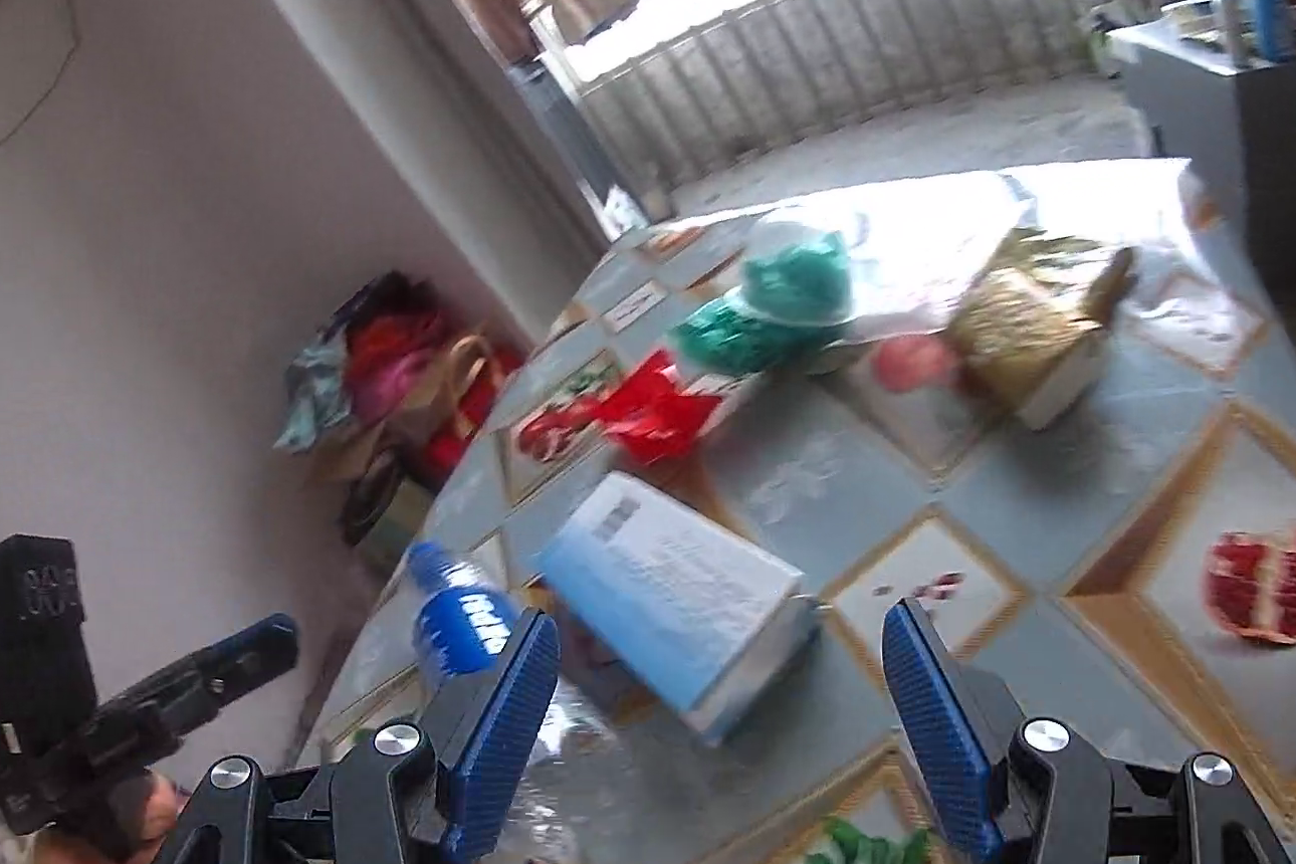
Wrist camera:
(1) Find a bottle and give the pixel.
Solution: (462, 620)
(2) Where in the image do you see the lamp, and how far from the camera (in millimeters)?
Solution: no lamp visible
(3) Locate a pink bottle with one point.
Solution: no pink bottle visible
(4) For my lab report, what is the width of the light blue box? I need it in millimeters.
Solution: 66 millimeters
